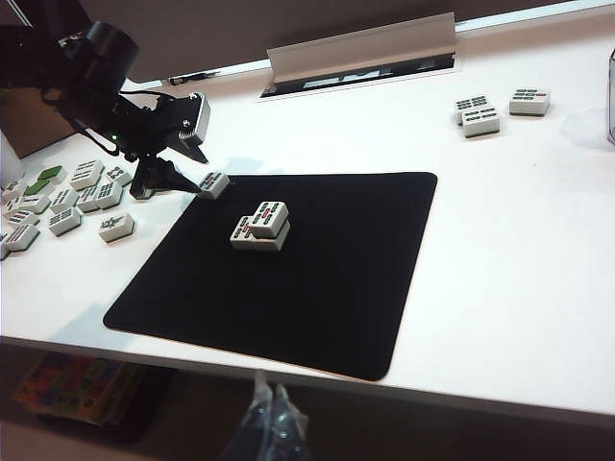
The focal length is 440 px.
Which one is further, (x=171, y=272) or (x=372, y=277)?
(x=171, y=272)

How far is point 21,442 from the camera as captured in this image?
145.3 centimetres

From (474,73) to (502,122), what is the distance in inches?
6.18

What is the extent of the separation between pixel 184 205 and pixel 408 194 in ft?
1.15

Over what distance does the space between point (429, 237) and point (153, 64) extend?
0.87 m

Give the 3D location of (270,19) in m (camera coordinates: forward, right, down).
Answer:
(0.899, -0.087, -0.429)

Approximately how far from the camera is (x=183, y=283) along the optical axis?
54.7cm

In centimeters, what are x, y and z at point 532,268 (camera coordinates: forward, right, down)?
(41.7, 20.9, 3.7)

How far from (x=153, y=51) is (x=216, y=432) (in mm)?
1043

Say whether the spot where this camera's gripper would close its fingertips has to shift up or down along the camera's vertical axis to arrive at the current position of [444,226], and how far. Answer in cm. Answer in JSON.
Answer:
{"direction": "up", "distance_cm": 4.0}

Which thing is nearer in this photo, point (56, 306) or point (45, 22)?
point (56, 306)

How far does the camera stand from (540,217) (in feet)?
1.50

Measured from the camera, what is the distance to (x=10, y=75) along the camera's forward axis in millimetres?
454

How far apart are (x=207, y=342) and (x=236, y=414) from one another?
0.94 metres

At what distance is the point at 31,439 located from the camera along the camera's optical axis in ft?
4.75

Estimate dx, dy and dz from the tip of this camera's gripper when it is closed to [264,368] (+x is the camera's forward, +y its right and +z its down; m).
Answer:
(0.335, -0.039, 0.100)

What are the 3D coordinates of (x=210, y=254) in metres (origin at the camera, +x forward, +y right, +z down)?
(0.571, -0.133, 0.034)

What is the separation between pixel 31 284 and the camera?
2.132 feet

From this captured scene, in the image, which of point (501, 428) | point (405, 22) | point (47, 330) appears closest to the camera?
point (47, 330)

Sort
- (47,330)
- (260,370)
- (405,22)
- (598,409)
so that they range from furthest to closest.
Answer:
(405,22) > (47,330) > (260,370) > (598,409)

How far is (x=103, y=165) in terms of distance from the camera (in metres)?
0.85

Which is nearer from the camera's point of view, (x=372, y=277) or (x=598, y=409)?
(x=598, y=409)

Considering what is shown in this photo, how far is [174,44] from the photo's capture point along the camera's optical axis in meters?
1.00

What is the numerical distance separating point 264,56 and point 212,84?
5.66 inches

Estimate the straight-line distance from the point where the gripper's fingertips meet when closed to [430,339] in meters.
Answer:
0.33

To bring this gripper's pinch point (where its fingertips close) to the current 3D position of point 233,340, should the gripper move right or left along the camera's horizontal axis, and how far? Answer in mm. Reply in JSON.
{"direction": "left", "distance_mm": 74}

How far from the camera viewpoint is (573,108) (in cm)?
57.0
